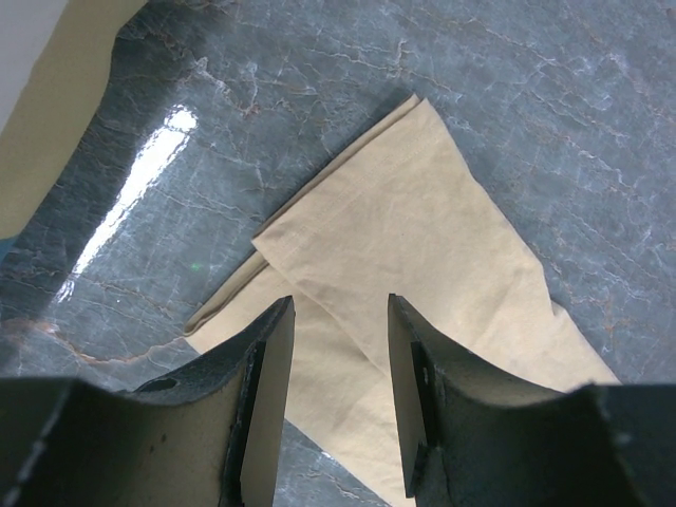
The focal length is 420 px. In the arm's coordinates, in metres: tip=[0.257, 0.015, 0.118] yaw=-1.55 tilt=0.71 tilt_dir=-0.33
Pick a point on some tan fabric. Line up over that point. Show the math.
Tan fabric: at (59, 99)
Where the gripper would land: (291, 249)
Gap right in the image ≈ -0.087 m
Gap up in the image ≈ 0.072 m
Image right, in the arm's axes = (cos(yaw), sin(yaw)) = (cos(-1.55), sin(-1.55)) = (0.021, -1.000)
Image up, in the arm's axes = (-sin(yaw), cos(yaw)) = (1.000, 0.021)
Move = gap right × image right + gap up × image up = -0.087 × (0.021, -1.000) + 0.072 × (1.000, 0.021) = (0.070, 0.089) m
Goal = tip + move = (0.257, 0.015) + (0.070, 0.089) = (0.327, 0.104) m
Length of the move = √(0.070² + 0.089²) = 0.113 m
Lined up to begin with (within 0.02 m)? 0.113 ≥ 0.02, so no
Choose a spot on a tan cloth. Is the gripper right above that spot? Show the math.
Tan cloth: at (395, 219)
Where the gripper would land: (291, 249)
Gap right in the image ≈ 0.065 m
Gap up in the image ≈ 0.016 m
Image right, in the arm's axes = (cos(yaw), sin(yaw)) = (cos(-1.55), sin(-1.55)) = (0.021, -1.000)
Image up, in the arm's axes = (-sin(yaw), cos(yaw)) = (1.000, 0.021)
Move = gap right × image right + gap up × image up = 0.065 × (0.021, -1.000) + 0.016 × (1.000, 0.021) = (0.017, -0.065) m
Goal = tip + move = (0.257, 0.015) + (0.017, -0.065) = (0.274, -0.050) m
Length of the move = √(0.017² + (-0.065)²) = 0.067 m
Lined up (within 0.02 m)? 0.067 ≥ 0.02, so no
